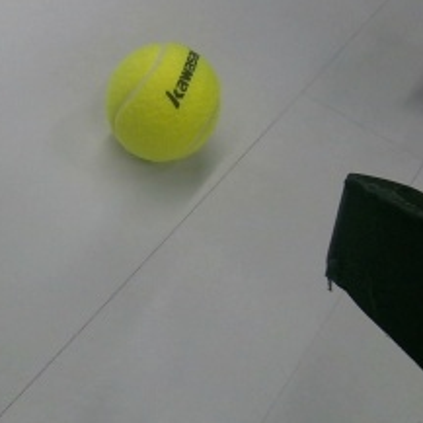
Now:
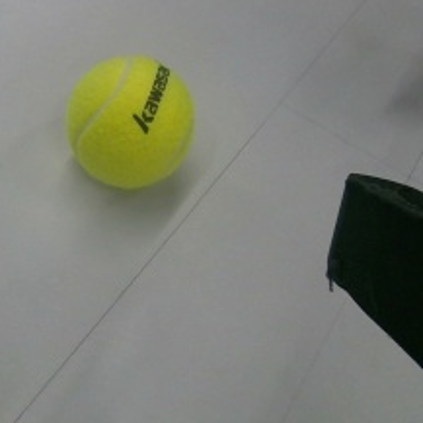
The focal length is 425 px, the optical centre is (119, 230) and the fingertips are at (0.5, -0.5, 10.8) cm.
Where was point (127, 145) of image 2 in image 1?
[160, 118]
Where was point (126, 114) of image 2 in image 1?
[160, 91]
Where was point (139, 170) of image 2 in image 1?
[170, 143]
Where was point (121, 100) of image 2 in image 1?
[156, 79]
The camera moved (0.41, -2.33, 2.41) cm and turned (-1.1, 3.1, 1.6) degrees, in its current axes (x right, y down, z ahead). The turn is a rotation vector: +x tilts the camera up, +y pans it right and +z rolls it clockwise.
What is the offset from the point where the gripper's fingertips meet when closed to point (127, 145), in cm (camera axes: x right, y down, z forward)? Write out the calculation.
In image 1: (160, 118)
Lens distortion: small
Without the rotation = (160, 118) rotated by (1.1, -3.1, -1.6) degrees = (134, 109)
Shift in y = 109 − 145 = -36 px
Pixels from centre = 109 − 230 = -121 px
Depth = (focal length × move down − pixels from centre × move ahead) / shift = (425 × (-2.33) − (-121) × 2.41) / (-36) = (-990.25 − (-291.61)) / (-36) = -698.64 / (-36) = 19.4 cm
Right of the camera = (x − centre x) × depth / focal length = (127 − 119) × 19.4 / 425 = 0.4 cm
Down from the camera = (y − centre y) × depth / focal length = (145 − 230) × 19.4 / 425 = -3.9 cm
Offset = (right, down, depth) − fingertips = (0.4, -3.9, 19.4) − (0.5, -0.5, 10.8) = (-0.1, -3.4, 8.6) cm
Between the fingers? no
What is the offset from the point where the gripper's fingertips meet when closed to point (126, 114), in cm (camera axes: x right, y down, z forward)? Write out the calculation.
In image 1: (160, 91)
Lens distortion: small
Without the rotation = (160, 91) rotated by (1.1, -3.1, -1.6) degrees = (133, 82)
Shift in y = 82 − 114 = -32 px
Pixels from centre = 82 − 230 = -148 px
Depth = (focal length × move down − pixels from centre × move ahead) / shift = (425 × (-2.33) − (-148) × 2.41) / (-32) = (-990.25 − (-356.68)) / (-32) = -633.57 / (-32) = 19.8 cm
Right of the camera = (x − centre x) × depth / focal length = (126 − 119) × 19.8 / 425 = 0.3 cm
Down from the camera = (y − centre y) × depth / focal length = (114 − 230) × 19.8 / 425 = -5.4 cm
Offset = (right, down, depth) − fingertips = (0.3, -5.4, 19.8) − (0.5, -0.5, 10.8) = (-0.2, -4.9, 9.0) cm
Between the fingers? no
